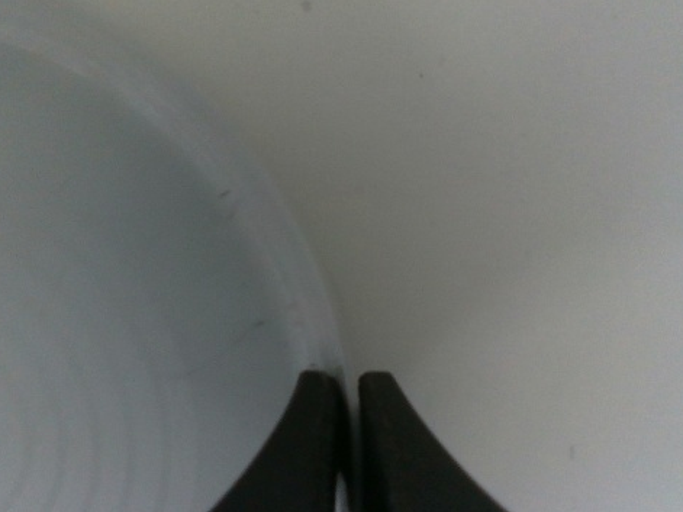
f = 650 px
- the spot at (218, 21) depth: 5 inches
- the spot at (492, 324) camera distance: 6 inches
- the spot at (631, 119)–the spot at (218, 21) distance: 3 inches
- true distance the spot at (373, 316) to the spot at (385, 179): 1 inch
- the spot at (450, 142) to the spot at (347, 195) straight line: 1 inch
